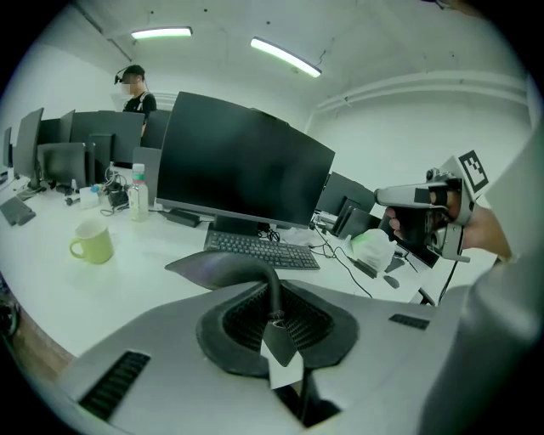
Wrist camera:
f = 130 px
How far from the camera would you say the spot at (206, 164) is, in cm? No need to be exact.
31 centimeters.

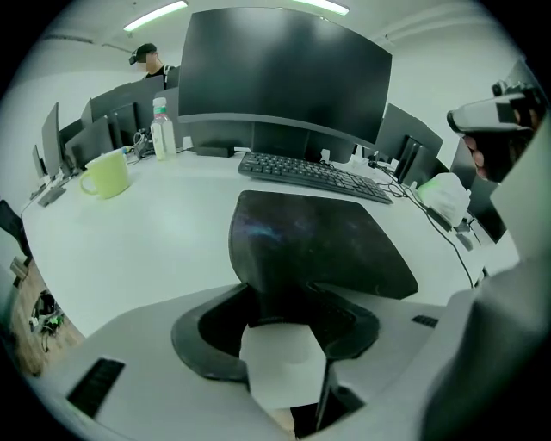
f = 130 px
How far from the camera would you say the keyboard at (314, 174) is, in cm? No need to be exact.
29 centimeters.

